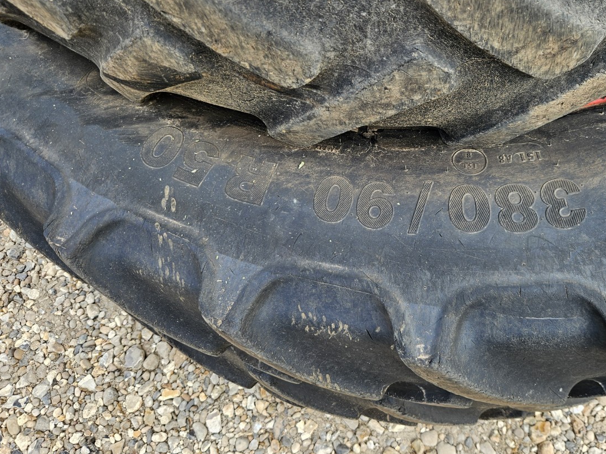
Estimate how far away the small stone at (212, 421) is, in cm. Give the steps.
Edge pixels: (213, 411), (213, 433)
Physical size ≈ 5.0 cm
Size in the image = 433 − 411 = 22 px
Focal length ≈ 530 px
Distance from the camera = focal length × physical size ÷ size in the image = 530 × 5.0 ÷ 22 = 120.5 cm
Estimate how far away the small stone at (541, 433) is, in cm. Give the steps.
Edge pixels: (539, 421), (539, 443)
Physical size ≈ 4.7 cm
Size in the image = 443 − 421 = 22 px
Distance from the camera = focal length × physical size ÷ size in the image = 530 × 4.7 ÷ 22 = 113.2 cm
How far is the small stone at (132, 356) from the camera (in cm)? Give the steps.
Edge pixels: (134, 345), (134, 368)
Physical size ≈ 5.6 cm
Size in the image = 368 − 345 = 23 px
Distance from the camera = focal length × physical size ÷ size in the image = 530 × 5.6 ÷ 23 = 129.0 cm
